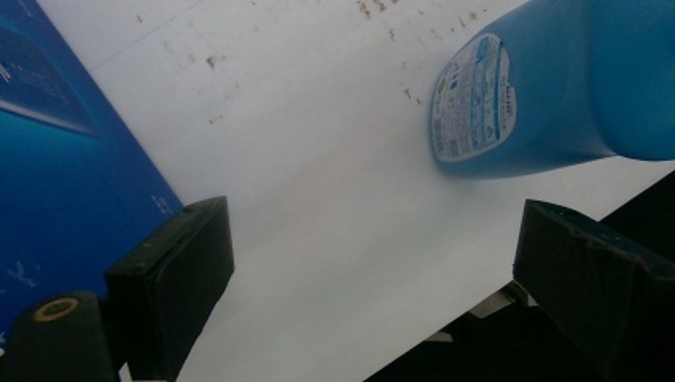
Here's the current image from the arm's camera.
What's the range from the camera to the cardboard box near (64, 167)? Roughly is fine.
The depth is 15cm.
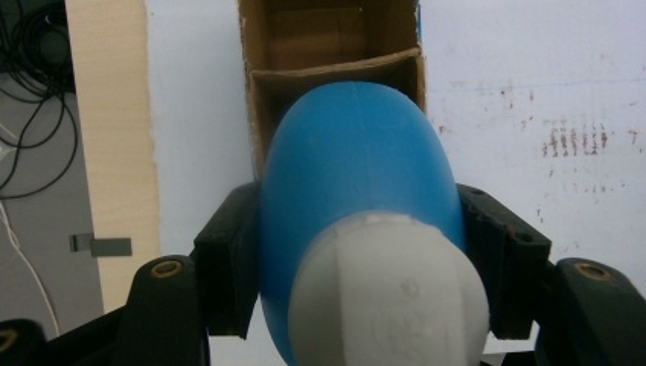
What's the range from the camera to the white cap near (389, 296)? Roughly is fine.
The depth is 5cm.
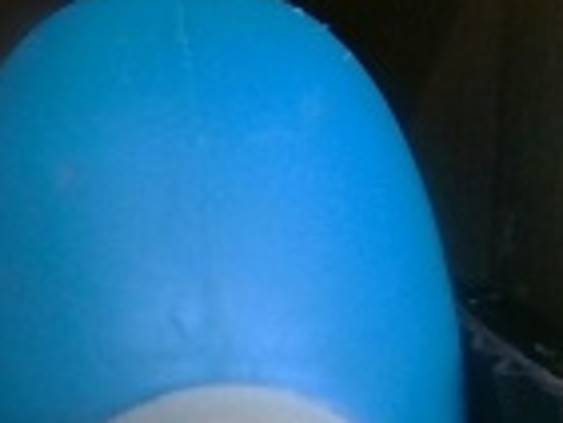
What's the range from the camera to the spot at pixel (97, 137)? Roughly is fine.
The depth is 8cm.
